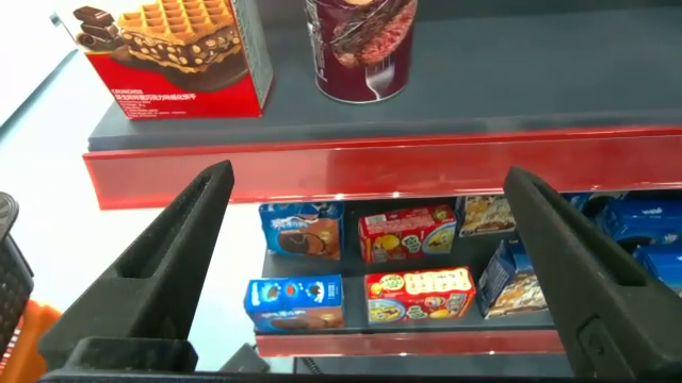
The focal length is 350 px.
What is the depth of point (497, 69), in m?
0.250
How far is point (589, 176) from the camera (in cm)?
22.2
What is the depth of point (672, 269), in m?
0.465
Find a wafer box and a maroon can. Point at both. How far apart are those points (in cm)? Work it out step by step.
Wafer box: pixel (176, 53), depth ≈ 20.2 cm
Maroon can: pixel (360, 48), depth ≈ 21.0 cm
Gap across the image ≈ 10.9 cm
Depth gap = 21.0 - 20.2 = 0.8 cm
Distance = √(gap across the image² + depth gap²) = √(10.9² + 0.8²) = 10.9 cm
